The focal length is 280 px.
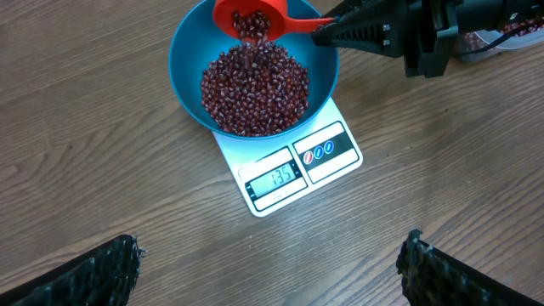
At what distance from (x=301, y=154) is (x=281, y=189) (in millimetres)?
49

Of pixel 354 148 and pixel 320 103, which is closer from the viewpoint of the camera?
pixel 320 103

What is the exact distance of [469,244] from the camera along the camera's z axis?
33.6cm

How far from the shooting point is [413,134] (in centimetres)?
36.5

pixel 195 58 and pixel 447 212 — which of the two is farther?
pixel 447 212

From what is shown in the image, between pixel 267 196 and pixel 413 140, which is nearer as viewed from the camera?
pixel 267 196

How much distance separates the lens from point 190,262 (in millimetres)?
325

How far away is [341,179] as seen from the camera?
1.148 ft

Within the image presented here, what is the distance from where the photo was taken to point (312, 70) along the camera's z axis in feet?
1.073

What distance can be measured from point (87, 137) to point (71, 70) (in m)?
0.103

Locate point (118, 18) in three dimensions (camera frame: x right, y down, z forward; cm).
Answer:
(-22.5, -19.7, 39.8)

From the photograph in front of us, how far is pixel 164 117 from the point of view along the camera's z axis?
364 millimetres

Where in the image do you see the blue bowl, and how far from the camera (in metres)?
(189, 51), 0.298 metres

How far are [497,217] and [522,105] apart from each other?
0.532ft

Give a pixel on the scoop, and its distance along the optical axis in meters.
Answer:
(251, 17), 0.238 meters

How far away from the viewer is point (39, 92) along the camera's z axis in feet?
1.213

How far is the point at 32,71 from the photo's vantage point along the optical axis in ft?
1.235

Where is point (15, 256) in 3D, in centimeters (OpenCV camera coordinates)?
(-30.4, 12.1, 32.3)

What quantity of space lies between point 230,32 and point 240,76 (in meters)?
0.066

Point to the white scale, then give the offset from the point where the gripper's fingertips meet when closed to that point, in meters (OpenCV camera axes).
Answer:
(327,153), offset (0.068, -0.034, 0.244)
